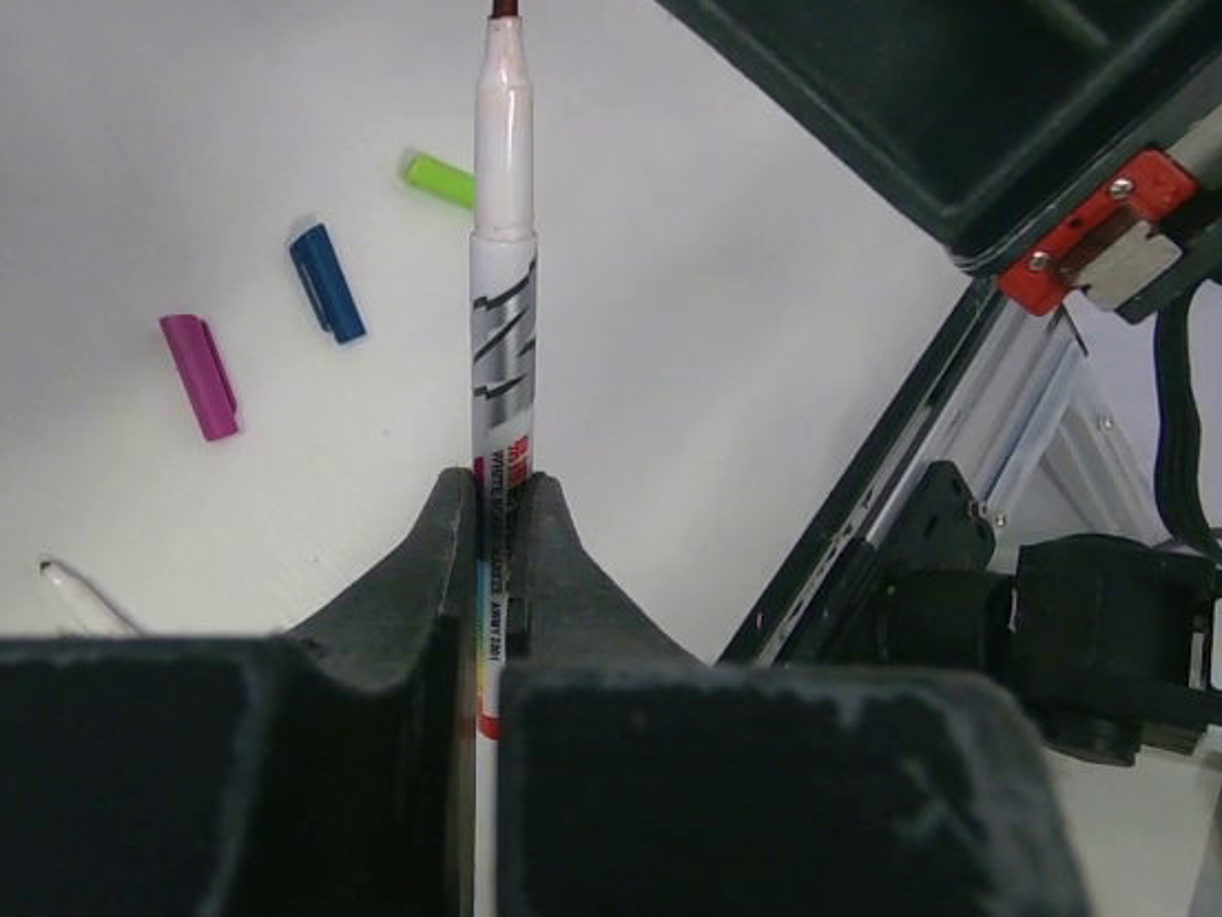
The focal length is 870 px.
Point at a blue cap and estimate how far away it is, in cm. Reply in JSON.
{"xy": [313, 253], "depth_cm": 29.9}
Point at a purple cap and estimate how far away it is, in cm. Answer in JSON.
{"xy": [189, 339], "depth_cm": 27.3}
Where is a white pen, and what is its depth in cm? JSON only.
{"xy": [87, 605], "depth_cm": 25.2}
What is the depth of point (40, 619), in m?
0.248
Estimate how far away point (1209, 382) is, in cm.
57.8
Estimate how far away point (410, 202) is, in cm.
33.1
